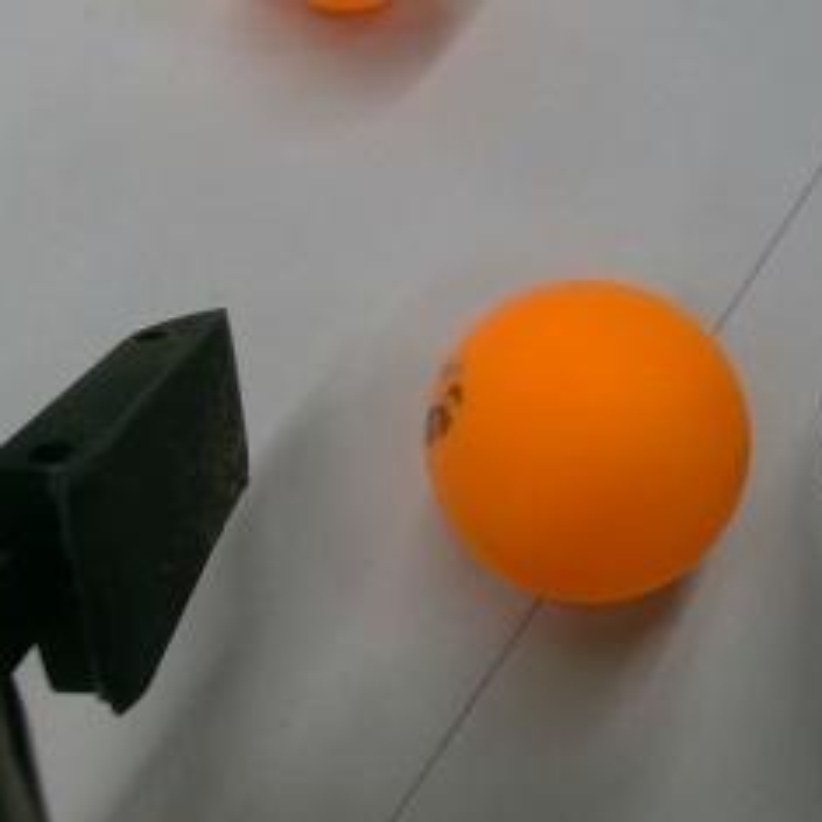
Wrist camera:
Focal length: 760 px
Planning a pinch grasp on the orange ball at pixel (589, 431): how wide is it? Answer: 0.037 m
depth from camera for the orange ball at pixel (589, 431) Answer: 0.078 m
